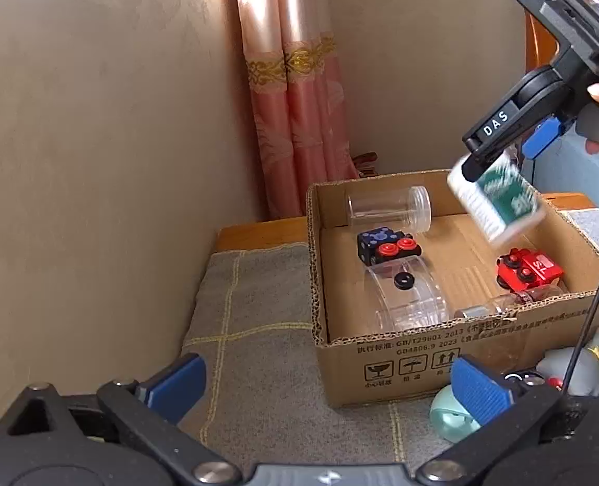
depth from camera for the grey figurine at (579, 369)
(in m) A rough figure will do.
About 0.22 metres
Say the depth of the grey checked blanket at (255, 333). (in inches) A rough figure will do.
About 14 inches
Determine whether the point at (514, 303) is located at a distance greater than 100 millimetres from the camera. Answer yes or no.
Yes
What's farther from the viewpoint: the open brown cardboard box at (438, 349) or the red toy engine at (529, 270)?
The red toy engine
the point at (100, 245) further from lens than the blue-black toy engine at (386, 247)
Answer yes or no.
No
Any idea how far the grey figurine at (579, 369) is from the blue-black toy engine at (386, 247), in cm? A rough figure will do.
About 21 centimetres
